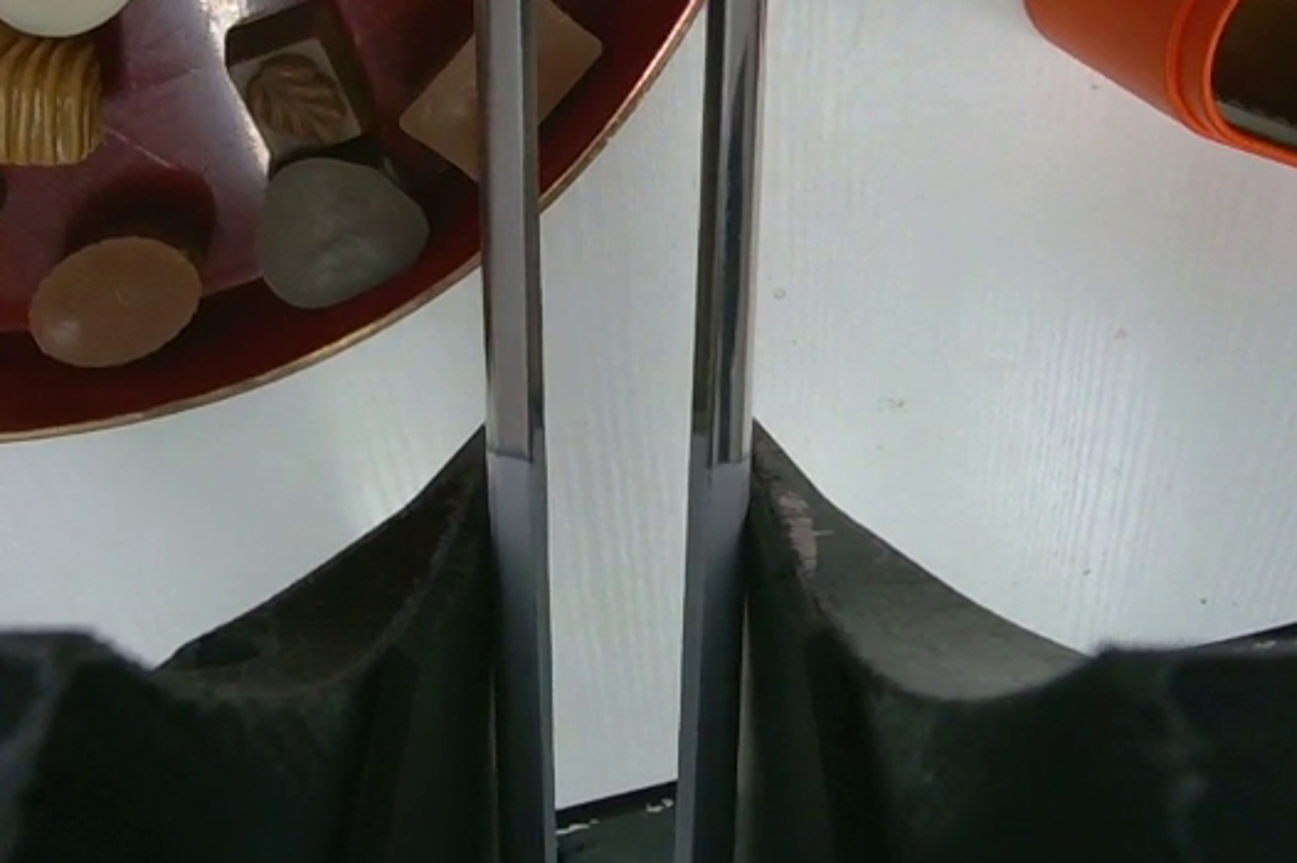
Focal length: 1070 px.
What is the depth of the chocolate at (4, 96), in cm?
17.8
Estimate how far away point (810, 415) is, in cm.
28.3
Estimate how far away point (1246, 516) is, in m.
0.345
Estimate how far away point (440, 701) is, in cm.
7.4
